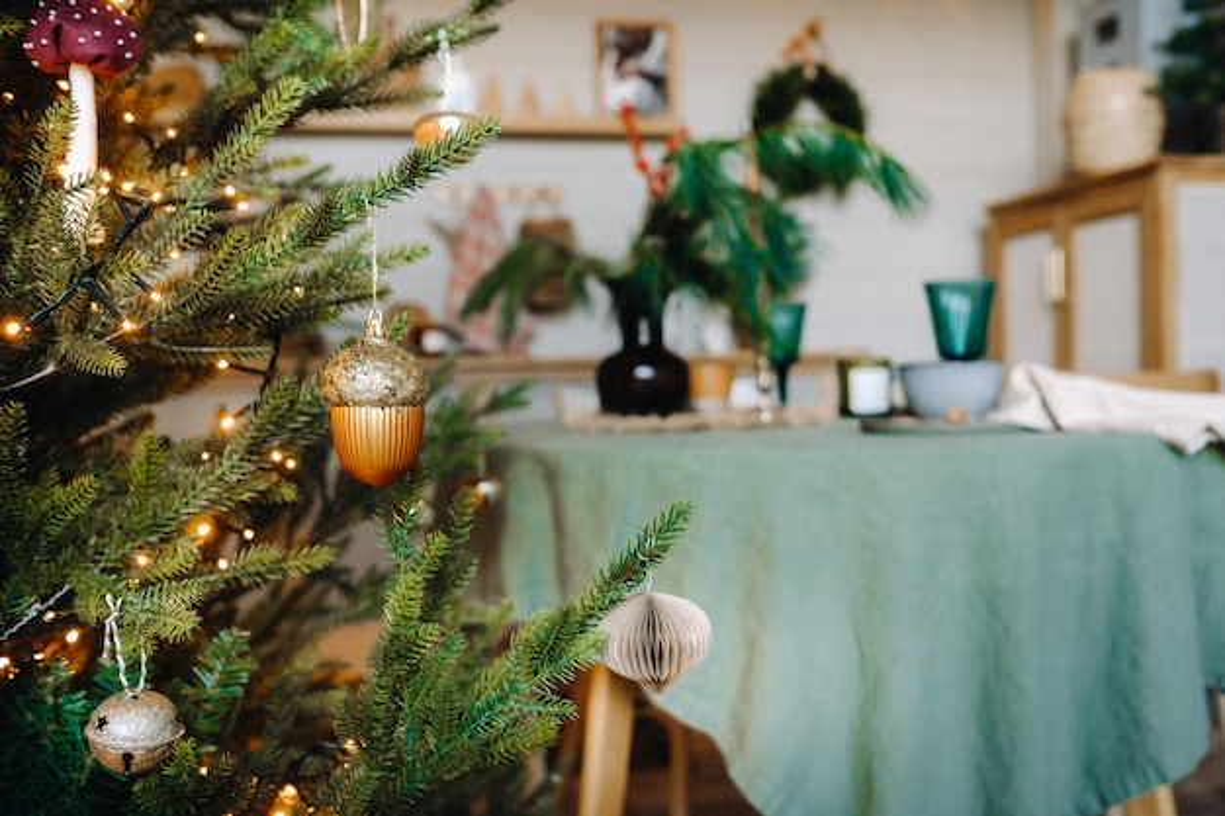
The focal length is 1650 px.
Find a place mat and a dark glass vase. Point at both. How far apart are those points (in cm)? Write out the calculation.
Place mat: pixel (699, 419), depth ≈ 233.1 cm
Dark glass vase: pixel (642, 370), depth ≈ 243.0 cm
Difference across the image ≈ 10.6 cm
Depth difference = 243.0 - 233.1 = 9.9 cm
Distance = sqrt(difference across the image^2 + depth difference^2) = sqrt(10.6^2 + 9.9^2) = 14.5 cm
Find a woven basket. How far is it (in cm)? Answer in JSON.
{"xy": [1112, 118], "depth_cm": 400.9}
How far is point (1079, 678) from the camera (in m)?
1.824
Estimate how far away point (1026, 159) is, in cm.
477.0
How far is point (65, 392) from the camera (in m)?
1.757
